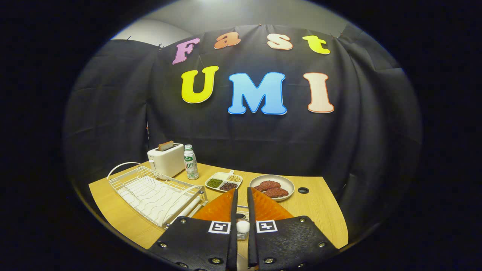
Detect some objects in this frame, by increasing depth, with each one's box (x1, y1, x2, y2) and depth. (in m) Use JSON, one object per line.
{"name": "raw meat patty", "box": [264, 187, 289, 198], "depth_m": 0.436}
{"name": "raw meat patty", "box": [254, 180, 281, 192], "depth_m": 0.491}
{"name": "white divided plate", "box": [250, 175, 295, 201], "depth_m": 0.498}
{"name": "white toaster", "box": [147, 143, 185, 177], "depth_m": 0.509}
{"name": "white green bottle", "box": [184, 145, 199, 180], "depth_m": 0.524}
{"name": "bread slice", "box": [159, 140, 174, 151], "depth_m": 0.543}
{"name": "orange letter", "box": [303, 73, 334, 113], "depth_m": 0.560}
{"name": "blue letter", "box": [228, 72, 287, 115], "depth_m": 0.603}
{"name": "yellow letter", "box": [181, 66, 219, 103], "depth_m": 0.704}

